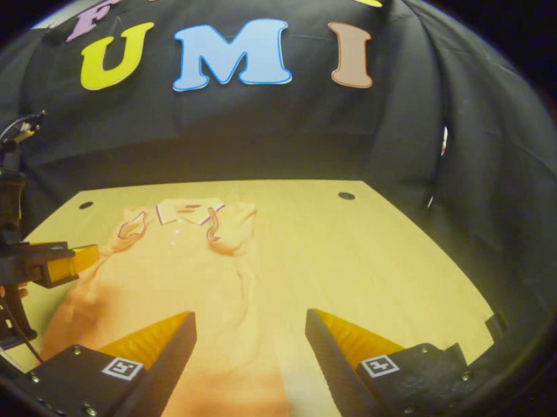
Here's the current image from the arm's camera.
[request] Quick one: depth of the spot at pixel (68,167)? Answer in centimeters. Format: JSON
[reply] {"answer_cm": 51.7}
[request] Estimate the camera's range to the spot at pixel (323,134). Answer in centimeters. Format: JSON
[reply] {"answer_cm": 64.9}
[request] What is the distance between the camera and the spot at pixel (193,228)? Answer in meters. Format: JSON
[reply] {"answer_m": 0.433}
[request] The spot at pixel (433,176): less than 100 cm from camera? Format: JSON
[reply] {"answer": true}
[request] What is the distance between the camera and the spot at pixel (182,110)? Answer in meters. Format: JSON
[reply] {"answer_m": 0.541}
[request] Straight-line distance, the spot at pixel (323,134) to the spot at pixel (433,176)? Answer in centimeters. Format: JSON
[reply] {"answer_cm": 45.3}
